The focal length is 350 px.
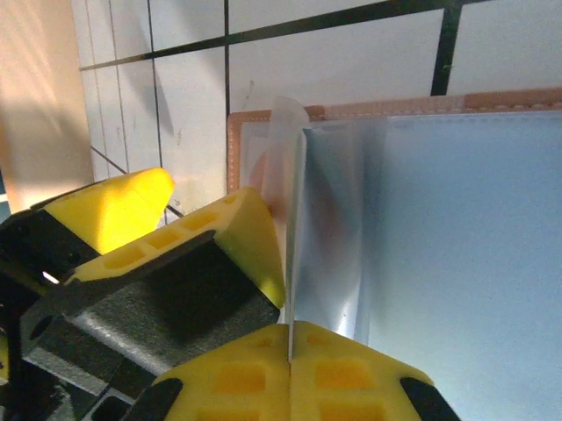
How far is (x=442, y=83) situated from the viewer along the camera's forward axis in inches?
3.01

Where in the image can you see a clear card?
(297, 222)

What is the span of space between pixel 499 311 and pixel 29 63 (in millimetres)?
623

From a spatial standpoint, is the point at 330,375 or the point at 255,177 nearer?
the point at 330,375

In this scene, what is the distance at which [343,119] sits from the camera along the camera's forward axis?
0.101 m

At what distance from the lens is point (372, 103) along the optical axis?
0.302 feet

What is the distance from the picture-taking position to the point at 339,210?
4.10 inches

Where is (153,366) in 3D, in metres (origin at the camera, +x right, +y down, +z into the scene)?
(-0.031, 0.037, 0.083)

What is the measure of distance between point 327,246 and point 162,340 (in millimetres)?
54

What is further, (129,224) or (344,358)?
(129,224)

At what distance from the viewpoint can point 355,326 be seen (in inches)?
4.29

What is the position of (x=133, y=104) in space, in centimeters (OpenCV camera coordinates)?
(-11.7, -8.7, 27.5)

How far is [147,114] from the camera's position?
0.828 feet

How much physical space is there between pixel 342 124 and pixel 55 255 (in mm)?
155

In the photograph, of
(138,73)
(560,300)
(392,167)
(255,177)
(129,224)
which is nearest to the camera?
(560,300)

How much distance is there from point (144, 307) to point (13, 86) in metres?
0.569

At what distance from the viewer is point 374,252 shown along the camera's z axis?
9.8 centimetres

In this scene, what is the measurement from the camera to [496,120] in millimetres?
69
